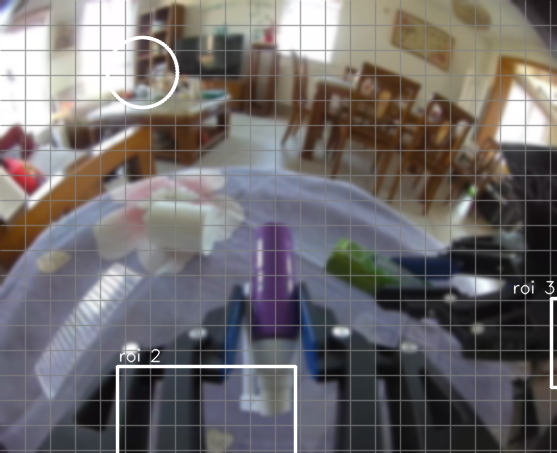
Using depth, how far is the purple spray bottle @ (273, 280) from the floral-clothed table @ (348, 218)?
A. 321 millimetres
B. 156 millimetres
B

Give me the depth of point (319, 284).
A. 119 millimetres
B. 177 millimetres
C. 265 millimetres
B

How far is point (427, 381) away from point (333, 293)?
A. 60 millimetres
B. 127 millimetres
B

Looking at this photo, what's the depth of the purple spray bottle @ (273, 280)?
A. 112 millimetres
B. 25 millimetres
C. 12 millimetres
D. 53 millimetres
A

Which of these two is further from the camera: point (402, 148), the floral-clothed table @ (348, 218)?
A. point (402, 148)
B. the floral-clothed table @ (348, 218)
A

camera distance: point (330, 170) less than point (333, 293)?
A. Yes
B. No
B

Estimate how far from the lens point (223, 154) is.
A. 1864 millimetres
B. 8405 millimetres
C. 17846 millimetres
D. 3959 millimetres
A

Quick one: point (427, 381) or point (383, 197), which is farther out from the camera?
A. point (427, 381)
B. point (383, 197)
B

